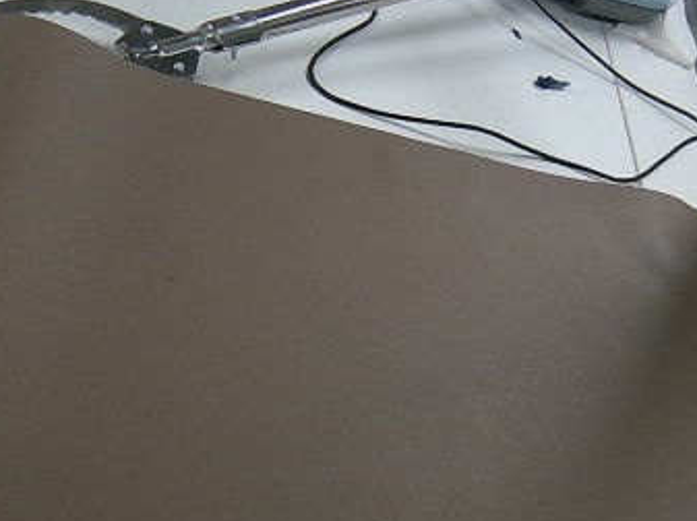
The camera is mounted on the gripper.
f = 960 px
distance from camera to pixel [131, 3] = 0.650 m.
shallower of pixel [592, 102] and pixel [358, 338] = Pixel [358, 338].
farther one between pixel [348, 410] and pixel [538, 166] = Pixel [538, 166].
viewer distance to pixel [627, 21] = 0.806 m.
